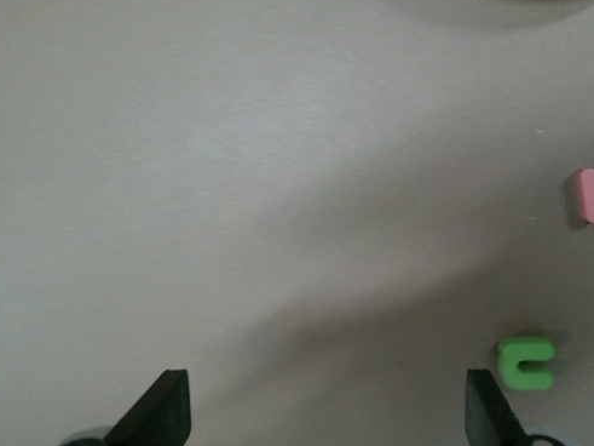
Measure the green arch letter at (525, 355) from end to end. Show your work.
Physical size ≈ 2.6 cm
Edge pixels: (525, 335), (525, 390)
Size in pixels = 390 − 335 = 55 px
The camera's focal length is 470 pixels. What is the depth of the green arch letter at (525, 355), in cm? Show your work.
Depth = focal length × physical size ÷ size in pixels = 470 × 2.6 ÷ 55 = 22.2 cm
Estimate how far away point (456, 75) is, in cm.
21.2
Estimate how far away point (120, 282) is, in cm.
22.6
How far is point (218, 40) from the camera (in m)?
0.212
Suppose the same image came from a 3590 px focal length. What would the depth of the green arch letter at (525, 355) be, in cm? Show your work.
Depth = focal length × physical size ÷ size in pixels = 3590 × 2.6 ÷ 55 = 169.7 cm
